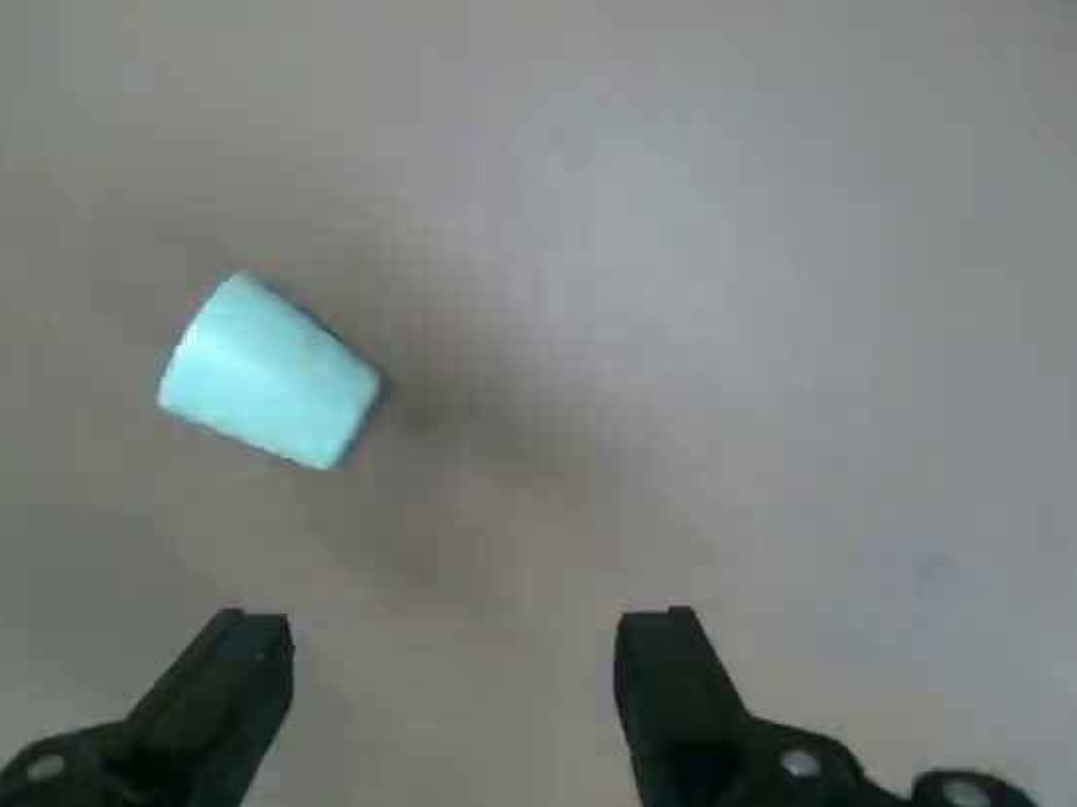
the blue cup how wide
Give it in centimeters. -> ~8.9 centimeters
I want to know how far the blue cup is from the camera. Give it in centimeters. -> ~34.5 centimeters
